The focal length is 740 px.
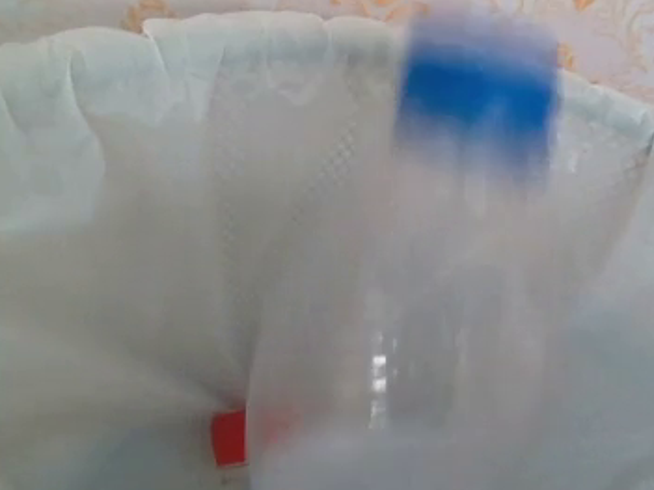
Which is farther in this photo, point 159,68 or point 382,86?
point 382,86

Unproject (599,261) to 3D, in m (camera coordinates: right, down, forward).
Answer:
(0.078, 0.005, 0.201)

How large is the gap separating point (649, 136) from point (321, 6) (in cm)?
11.6

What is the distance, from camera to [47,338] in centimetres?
17.9

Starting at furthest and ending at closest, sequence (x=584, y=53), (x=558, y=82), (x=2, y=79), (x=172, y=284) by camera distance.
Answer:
1. (x=584, y=53)
2. (x=172, y=284)
3. (x=558, y=82)
4. (x=2, y=79)

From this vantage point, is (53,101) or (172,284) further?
(172,284)

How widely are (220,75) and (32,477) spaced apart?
11.9cm

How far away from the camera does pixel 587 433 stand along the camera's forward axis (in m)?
0.217

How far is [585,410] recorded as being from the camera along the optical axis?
0.712ft

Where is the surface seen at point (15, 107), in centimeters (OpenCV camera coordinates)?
(-6.2, -2.8, 15.6)

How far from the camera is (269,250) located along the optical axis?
21.7cm

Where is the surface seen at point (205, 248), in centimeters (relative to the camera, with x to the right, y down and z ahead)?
(-3.2, 0.1, 20.5)

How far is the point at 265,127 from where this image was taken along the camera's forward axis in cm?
18.9

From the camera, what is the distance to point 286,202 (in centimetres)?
20.6

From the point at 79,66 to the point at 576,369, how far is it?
0.159 meters

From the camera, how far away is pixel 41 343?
178 mm

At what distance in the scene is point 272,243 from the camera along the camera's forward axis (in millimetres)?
215

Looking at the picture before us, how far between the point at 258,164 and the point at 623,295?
0.355 feet

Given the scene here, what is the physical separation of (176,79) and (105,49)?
0.016m

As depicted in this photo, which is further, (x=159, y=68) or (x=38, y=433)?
(x=38, y=433)

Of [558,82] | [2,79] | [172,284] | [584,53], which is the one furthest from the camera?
[584,53]

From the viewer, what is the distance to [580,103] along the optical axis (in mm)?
187

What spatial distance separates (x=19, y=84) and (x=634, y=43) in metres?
0.209
